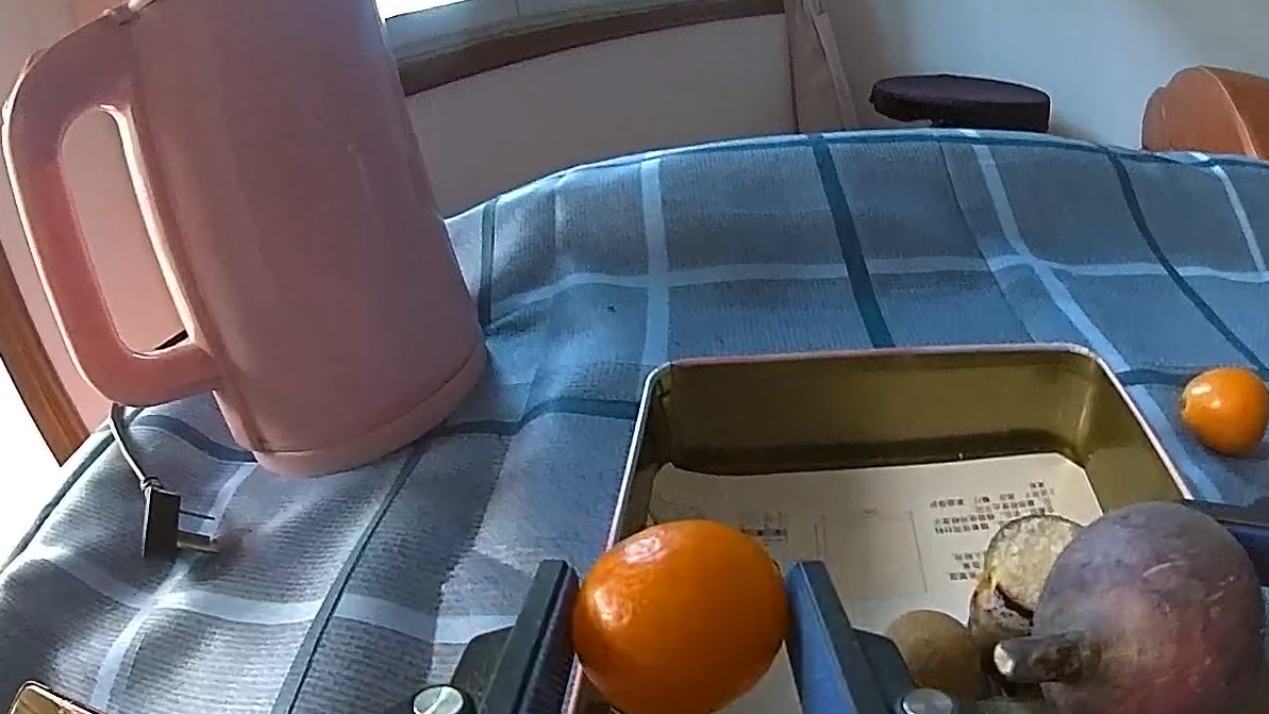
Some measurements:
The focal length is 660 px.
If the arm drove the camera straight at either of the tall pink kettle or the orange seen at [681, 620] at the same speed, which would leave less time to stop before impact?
the orange
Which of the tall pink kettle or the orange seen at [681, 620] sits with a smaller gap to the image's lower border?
the orange
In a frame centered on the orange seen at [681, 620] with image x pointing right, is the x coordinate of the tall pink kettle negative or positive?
negative
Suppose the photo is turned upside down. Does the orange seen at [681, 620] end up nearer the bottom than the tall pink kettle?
no
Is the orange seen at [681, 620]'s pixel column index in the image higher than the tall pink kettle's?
yes
